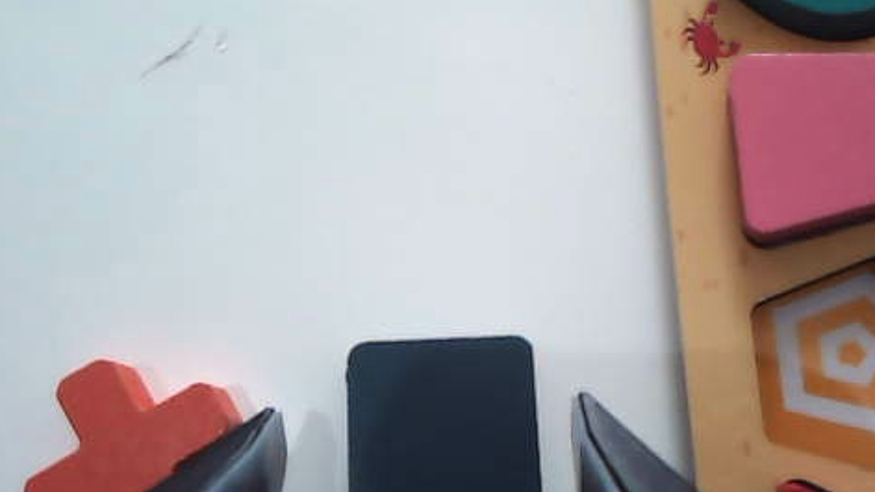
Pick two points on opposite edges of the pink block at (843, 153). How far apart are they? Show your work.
True size ~ 3.2 cm
Edges: (831, 53), (852, 221)
Size in the image = sqrt((852 - 831)**2 + (221 - 53)**2) = 169 px
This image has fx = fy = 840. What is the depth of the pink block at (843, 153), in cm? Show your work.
Distance = focal length * true size / size in the image = 840 * 3.2 / 169 = 15.9 cm
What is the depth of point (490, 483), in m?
0.13
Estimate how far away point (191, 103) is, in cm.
17.8
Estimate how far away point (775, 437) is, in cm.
15.6
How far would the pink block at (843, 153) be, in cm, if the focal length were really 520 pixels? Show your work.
Distance = focal length * true size / size in the image = 520 * 3.2 / 169 = 9.8 cm
